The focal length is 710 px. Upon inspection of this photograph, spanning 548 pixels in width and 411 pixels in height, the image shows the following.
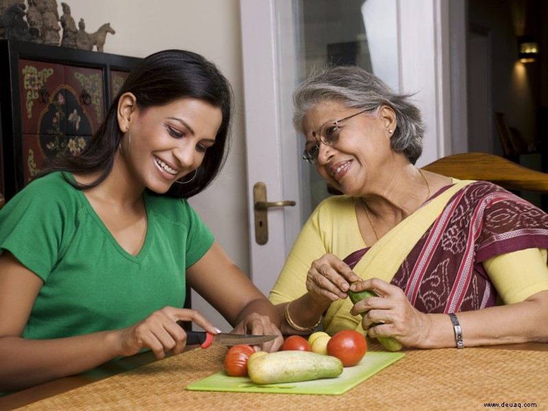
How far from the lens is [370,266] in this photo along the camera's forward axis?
186cm

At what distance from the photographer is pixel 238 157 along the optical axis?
3.39 metres

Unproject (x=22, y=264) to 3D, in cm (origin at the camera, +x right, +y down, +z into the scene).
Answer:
(-53, 12, 149)

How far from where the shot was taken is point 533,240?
66.1 inches

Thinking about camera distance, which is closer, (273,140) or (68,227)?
(68,227)

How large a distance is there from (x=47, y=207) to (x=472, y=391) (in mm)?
974

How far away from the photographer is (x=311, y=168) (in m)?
3.19

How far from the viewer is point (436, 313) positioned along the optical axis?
1.76 meters

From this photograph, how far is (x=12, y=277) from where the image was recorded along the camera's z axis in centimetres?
148

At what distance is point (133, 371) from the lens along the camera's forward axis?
1.38 m

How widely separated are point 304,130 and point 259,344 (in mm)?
695

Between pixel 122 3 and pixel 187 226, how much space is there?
6.85ft

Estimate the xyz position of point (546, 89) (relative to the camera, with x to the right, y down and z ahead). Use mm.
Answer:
(3352, -1429, 8758)

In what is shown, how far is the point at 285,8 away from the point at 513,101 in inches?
208

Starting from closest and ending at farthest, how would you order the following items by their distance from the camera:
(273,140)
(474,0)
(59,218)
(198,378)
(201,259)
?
(198,378) → (59,218) → (201,259) → (273,140) → (474,0)

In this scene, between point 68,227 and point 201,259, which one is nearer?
point 68,227

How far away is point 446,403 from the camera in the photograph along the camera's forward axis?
1.08 metres

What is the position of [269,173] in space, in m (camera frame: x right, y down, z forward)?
(-0.02, -0.14, 3.14)

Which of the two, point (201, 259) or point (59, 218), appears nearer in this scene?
point (59, 218)

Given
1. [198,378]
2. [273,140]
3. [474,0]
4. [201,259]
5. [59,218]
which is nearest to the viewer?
[198,378]

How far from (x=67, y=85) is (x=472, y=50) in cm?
479

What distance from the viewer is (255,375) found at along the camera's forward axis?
47.7 inches

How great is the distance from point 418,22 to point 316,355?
6.43 ft
